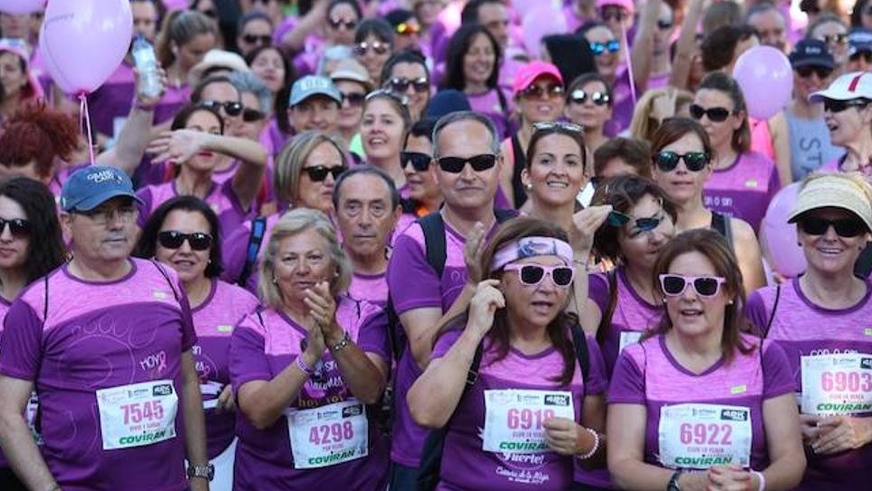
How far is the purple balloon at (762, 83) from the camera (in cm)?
917.2
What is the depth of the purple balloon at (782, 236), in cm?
734.8
